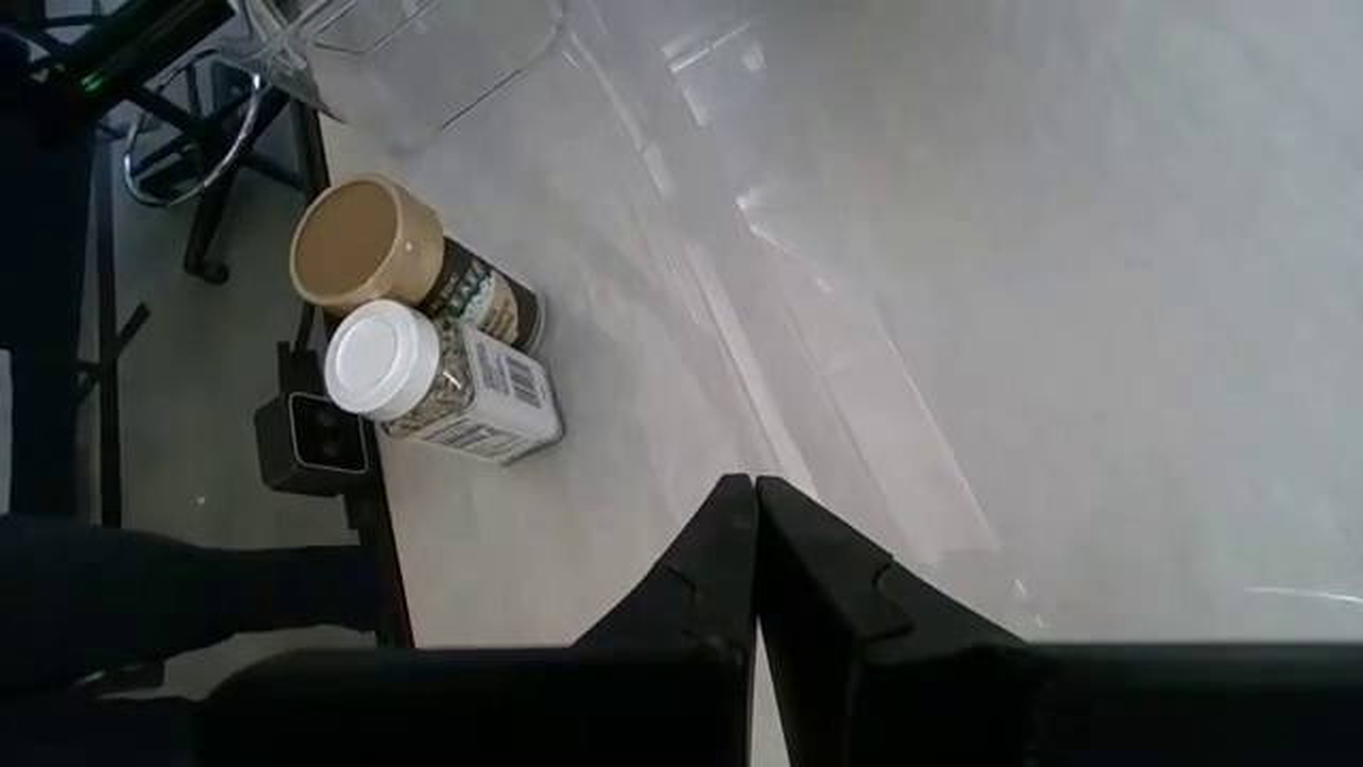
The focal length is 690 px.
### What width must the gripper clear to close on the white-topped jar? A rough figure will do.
0.05 m

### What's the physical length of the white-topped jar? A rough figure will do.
0.11 m

